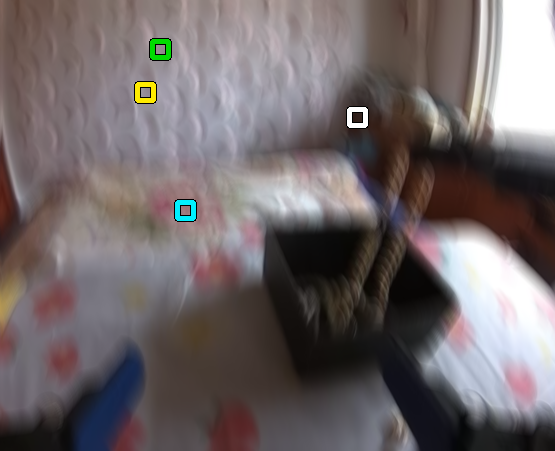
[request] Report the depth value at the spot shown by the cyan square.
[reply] It's 0.98 meters away.
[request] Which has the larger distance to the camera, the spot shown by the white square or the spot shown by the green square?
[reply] Probably the spot shown by the white square.
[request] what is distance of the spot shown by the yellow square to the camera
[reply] 1.63 meters, roughly.
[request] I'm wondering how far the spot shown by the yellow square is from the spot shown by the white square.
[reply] About 1.48 meters apart.
